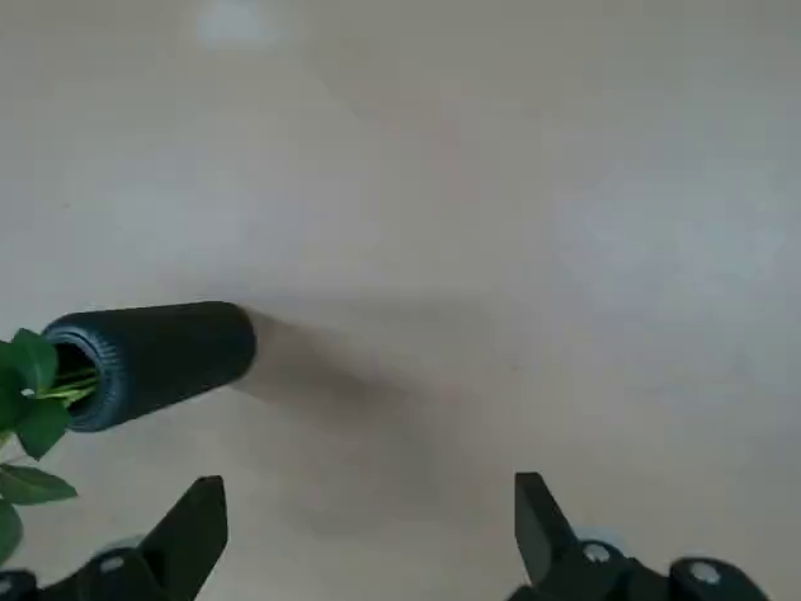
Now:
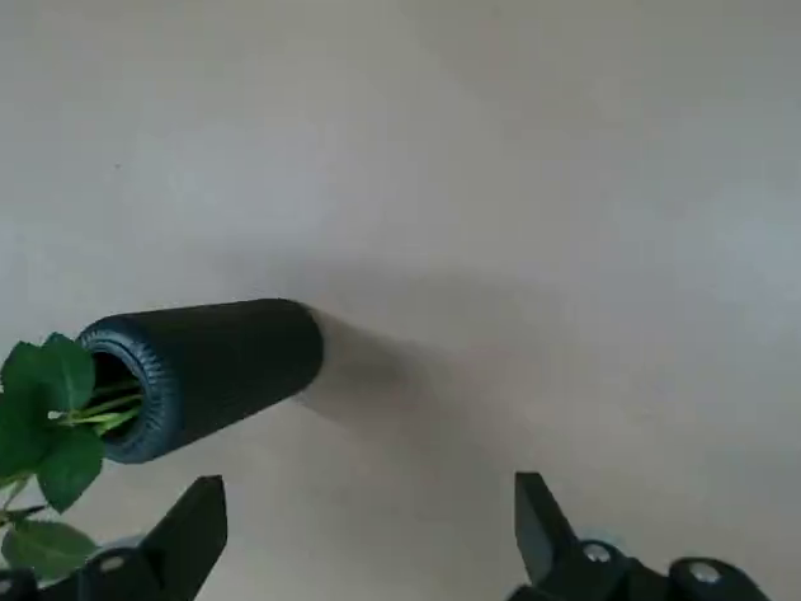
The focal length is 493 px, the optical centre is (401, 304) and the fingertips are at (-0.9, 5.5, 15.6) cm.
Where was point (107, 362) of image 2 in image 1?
[67, 352]
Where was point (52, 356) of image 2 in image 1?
[21, 348]
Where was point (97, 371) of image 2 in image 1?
[59, 359]
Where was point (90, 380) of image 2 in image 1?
[54, 365]
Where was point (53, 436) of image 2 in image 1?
[26, 404]
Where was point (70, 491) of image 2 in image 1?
[43, 444]
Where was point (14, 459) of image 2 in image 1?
out of view
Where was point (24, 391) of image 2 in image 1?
[1, 371]
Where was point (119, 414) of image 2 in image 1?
[80, 391]
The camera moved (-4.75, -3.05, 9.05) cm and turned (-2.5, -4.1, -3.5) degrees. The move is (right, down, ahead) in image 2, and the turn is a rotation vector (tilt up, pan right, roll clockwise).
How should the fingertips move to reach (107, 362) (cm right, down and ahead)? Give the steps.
In image 1: (67, 352)
Lens distortion: small
Without the rotation = (67, 352) rotated by (2.5, 4.1, 3.5) degrees = (115, 310)
Shift in y = 310 − 362 = -52 px
Pixels from centre = 310 − 304 = 6 px
Depth = (focal length × move down − pixels from centre × move ahead) ÷ shift = (493 × (-3.05) − 6 × 9.05) ÷ (-52) = (-1503.65 − 54.3) ÷ (-52) = -1557.95 ÷ (-52) = 30.0 cm
Right of the camera ≈ -18.1 cm
Down from the camera ≈ 3.6 cm
Offset = (right, down, depth) − fingertips = (-18.1, 3.6, 30.0) − (-0.9, 5.5, 15.6) = (-17.2, -1.9, 14.4) cm
If I closed now, would that point be between the fingertips? no
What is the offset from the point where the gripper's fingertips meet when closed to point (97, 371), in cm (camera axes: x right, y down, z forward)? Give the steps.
In image 1: (59, 359)
Lens distortion: small
Without the rotation = (59, 359) rotated by (2.5, 4.1, 3.5) degrees = (108, 316)
Shift in y = 316 − 371 = -55 px
Pixels from centre = 316 − 304 = 12 px
Depth = (focal length × move down − pixels from centre × move ahead) ÷ shift = (493 × (-3.05) − 12 × 9.05) ÷ (-55) = (-1503.65 − 108.6) ÷ (-55) = -1612.25 ÷ (-55) = 29.3 cm
Right of the camera ≈ -18.3 cm
Down from the camera ≈ 4.0 cm
Offset = (right, down, depth) − fingertips = (-18.3, 4.0, 29.3) − (-0.9, 5.5, 15.6) = (-17.4, -1.5, 13.7) cm
If I closed now, would that point be between the fingertips? no
